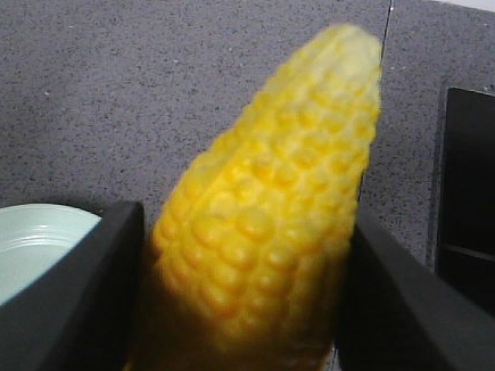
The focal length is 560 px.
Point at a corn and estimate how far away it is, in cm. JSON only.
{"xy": [246, 263], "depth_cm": 9.4}
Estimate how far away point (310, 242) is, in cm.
9.7
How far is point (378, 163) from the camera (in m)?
0.46
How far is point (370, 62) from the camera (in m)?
0.11
